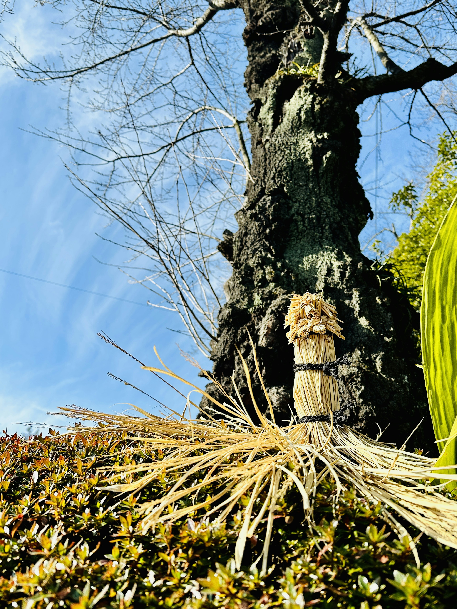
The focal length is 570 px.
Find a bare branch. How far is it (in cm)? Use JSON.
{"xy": [378, 47], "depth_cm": 276.1}
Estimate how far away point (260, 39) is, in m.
2.40
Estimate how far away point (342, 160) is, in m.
2.04
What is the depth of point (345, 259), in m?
1.84
